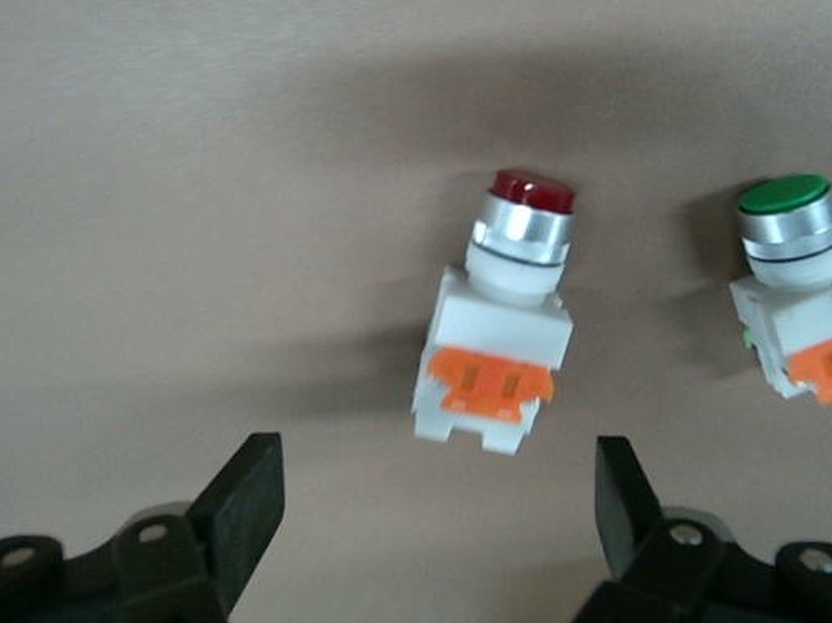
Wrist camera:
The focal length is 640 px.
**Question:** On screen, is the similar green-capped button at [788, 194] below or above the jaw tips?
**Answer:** Above

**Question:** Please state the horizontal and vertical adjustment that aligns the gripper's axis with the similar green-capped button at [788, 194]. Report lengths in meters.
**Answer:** Right: 0.10 meters, then up: 0.07 meters

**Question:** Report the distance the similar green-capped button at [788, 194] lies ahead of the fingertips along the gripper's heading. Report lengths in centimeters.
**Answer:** 3 centimeters

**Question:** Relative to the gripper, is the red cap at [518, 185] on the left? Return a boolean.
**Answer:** False

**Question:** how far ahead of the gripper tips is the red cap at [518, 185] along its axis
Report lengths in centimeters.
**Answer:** 3 centimeters

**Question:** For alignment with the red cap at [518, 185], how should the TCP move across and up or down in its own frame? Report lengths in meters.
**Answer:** Right: 0.02 meters, then up: 0.08 meters

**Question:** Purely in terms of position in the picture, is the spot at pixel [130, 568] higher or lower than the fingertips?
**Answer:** Lower

